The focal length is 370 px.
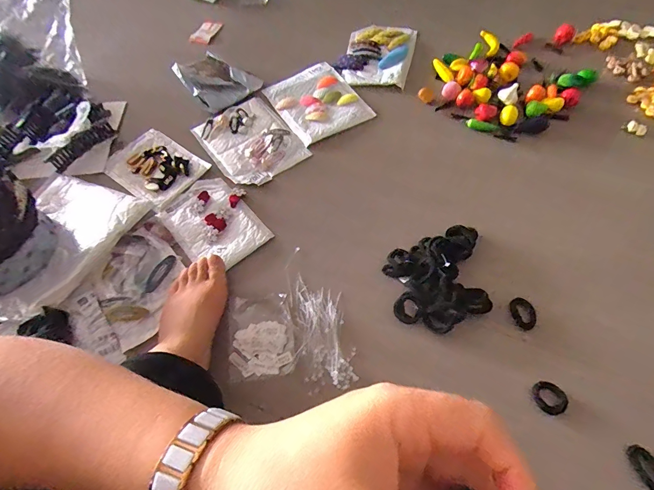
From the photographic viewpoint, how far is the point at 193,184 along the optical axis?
656mm

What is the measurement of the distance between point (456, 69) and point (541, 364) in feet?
1.92

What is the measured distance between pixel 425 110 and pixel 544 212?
289 mm

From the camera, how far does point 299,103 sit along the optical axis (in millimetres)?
753

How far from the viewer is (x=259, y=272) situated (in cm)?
55.7

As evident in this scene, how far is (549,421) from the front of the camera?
1.470ft

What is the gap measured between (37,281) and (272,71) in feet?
2.61

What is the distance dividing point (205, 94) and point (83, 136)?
9.43 inches

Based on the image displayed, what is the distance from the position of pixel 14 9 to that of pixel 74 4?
119mm

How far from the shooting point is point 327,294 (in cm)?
54.4

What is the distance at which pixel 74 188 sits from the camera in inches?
25.64

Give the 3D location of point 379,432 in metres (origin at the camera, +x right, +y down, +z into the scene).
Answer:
(0.019, 0.067, 0.133)

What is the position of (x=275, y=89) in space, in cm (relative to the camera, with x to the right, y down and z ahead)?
(-10.7, -32.2, 77.0)

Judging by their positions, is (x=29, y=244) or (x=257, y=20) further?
(x=257, y=20)

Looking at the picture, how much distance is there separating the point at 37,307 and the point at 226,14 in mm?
845

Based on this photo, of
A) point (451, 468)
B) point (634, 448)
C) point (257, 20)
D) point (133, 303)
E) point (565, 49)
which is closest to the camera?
point (451, 468)

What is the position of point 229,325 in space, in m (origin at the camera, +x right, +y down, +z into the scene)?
(-0.133, 0.110, 0.509)

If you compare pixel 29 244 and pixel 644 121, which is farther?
pixel 644 121

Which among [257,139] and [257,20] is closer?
[257,139]

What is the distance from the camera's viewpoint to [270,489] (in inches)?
4.93

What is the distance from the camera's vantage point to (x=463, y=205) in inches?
24.59

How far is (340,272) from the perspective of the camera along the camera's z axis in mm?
565

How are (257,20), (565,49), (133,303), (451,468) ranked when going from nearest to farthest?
(451,468) < (133,303) < (565,49) < (257,20)
